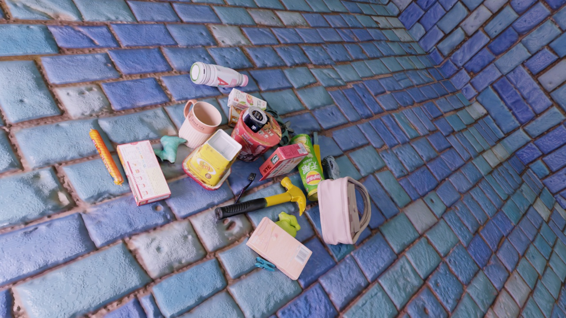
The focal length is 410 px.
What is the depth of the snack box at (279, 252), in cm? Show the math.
Edges: (254, 230), (304, 268)
True span ≈ 15.9 cm
Apparent span = sqrt((304 - 254)^2 + (268 - 230)^2) = 63 px
Depth = focal length * true span / apparent span = 410 * 15.9 / 63 = 103.5 cm
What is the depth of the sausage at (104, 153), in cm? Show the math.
Edges: (91, 129), (121, 184)
True span ≈ 14.5 cm
Apparent span = sqrt((121 - 91)^2 + (184 - 129)^2) = 63 px
Depth = focal length * true span / apparent span = 410 * 14.5 / 63 = 94.4 cm
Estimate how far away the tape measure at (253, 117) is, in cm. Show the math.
Edges: (246, 109), (263, 126)
True span ≈ 6.7 cm
Apparent span = sqrt((263 - 246)^2 + (126 - 109)^2) = 24 px
Depth = focal length * true span / apparent span = 410 * 6.7 / 24 = 114.5 cm
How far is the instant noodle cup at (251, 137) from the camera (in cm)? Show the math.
Edges: (251, 106), (251, 162)
True span ≈ 16.2 cm
Apparent span = 162 - 106 = 56 px
Depth = focal length * true span / apparent span = 410 * 16.2 / 56 = 118.6 cm
